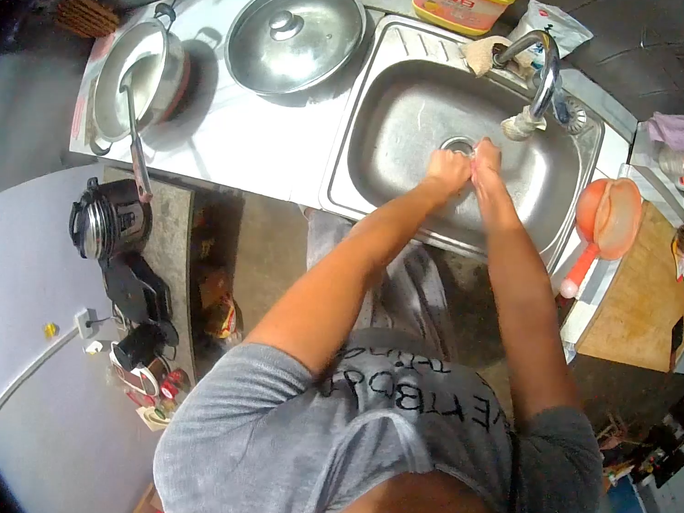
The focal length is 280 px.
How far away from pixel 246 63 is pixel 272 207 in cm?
94.0

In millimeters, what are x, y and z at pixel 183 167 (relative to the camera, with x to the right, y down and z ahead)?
(-377, -207, 566)

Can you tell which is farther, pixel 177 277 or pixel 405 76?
pixel 177 277

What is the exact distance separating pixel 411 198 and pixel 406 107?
319 millimetres

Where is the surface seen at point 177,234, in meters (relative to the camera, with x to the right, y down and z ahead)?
(-0.609, -0.080, 0.914)

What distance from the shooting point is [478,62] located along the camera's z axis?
1.189ft

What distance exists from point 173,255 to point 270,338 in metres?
0.95

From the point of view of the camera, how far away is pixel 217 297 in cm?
146.9

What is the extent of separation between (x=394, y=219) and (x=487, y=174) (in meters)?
0.21

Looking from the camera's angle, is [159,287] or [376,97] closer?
[376,97]

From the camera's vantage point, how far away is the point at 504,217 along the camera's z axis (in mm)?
368

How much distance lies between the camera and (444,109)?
55.8 cm

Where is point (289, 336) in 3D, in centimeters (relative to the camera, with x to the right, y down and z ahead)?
(-4.3, 6.3, 21.5)

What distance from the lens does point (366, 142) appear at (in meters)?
0.60

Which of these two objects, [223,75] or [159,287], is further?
[159,287]

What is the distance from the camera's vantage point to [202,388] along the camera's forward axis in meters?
0.17

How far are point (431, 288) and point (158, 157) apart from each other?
0.77 metres

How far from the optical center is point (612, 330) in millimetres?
480

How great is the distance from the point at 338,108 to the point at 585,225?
542 millimetres

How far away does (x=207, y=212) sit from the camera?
1.27 m

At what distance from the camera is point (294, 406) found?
173 millimetres
